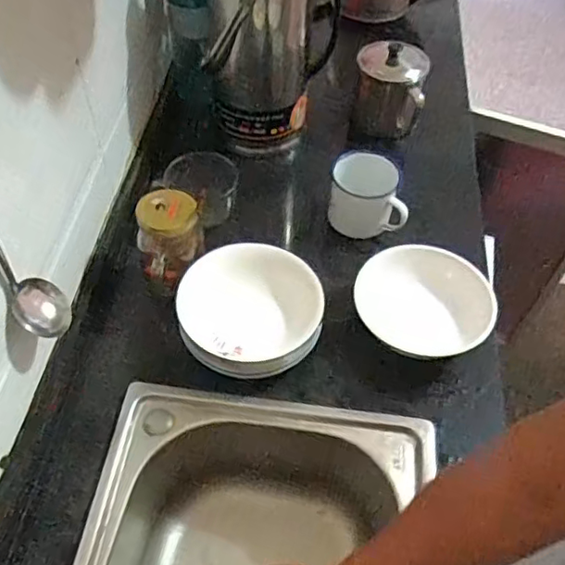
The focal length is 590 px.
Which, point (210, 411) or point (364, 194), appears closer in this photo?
point (210, 411)

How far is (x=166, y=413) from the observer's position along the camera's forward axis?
0.672m

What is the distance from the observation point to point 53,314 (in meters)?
0.569

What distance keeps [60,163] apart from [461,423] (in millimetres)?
566

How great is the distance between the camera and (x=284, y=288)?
72.1cm

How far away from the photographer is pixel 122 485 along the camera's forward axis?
25.24 inches

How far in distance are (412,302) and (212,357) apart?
0.811 feet

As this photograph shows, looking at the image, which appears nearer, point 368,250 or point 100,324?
point 100,324

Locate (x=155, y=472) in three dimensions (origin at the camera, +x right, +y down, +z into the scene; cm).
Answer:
(-16.5, 24.7, 75.0)

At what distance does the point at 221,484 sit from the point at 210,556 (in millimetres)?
91

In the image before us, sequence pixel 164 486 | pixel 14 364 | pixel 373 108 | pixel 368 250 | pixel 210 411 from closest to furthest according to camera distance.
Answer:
pixel 14 364 → pixel 210 411 → pixel 164 486 → pixel 368 250 → pixel 373 108

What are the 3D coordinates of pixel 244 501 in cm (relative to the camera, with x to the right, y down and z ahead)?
(-4.9, 28.7, 76.1)

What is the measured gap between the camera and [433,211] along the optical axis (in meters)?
1.138

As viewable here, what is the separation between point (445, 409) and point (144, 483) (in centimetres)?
38.8

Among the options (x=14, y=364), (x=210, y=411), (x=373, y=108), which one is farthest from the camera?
(x=373, y=108)

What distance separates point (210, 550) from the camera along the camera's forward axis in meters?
0.748

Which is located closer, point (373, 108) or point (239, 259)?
point (239, 259)

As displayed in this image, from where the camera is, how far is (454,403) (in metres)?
0.696

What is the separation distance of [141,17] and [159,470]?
61.2 cm

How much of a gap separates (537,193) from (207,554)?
2.768ft

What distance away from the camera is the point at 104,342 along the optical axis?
71.6cm

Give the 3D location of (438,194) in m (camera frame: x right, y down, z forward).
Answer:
(0.286, -0.162, 1.112)

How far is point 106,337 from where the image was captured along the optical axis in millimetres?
719
